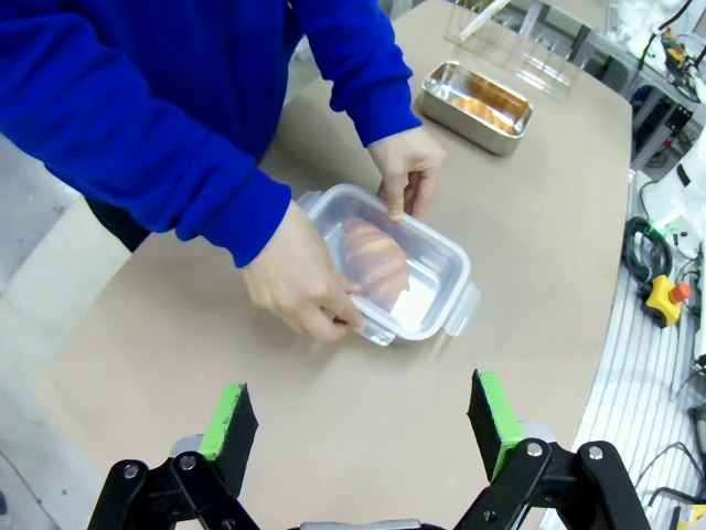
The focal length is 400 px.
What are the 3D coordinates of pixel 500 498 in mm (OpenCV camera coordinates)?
(34, 52, 77)

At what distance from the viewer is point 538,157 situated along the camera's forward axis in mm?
632

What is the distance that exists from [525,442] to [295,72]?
228.2 centimetres

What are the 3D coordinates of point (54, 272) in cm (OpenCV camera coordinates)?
(-126.3, 0.5, 136.2)

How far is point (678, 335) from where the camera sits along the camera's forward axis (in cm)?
66.1

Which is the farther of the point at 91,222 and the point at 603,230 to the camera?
the point at 91,222

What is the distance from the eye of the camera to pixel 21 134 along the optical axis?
0.237 m

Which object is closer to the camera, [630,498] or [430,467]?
[630,498]

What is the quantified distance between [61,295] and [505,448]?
1736mm

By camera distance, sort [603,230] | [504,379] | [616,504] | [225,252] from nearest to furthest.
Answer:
[616,504] < [504,379] < [225,252] < [603,230]

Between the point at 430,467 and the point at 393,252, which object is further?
the point at 393,252

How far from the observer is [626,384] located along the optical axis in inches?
23.66

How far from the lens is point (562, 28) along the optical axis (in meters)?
2.290

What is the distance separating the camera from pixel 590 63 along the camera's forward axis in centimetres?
194.3

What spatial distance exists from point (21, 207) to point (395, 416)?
2047 mm

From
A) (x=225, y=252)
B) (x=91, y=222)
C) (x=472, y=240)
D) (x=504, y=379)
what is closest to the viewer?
(x=504, y=379)

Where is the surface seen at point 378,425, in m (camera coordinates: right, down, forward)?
(0.027, 0.166, 0.409)

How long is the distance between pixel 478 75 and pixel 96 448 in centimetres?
79.5

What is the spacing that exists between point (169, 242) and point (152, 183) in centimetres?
19.3

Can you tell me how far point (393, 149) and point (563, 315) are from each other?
319 mm

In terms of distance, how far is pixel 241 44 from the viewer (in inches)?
15.10

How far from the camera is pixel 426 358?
45.0 centimetres

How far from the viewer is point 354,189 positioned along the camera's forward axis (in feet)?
1.556
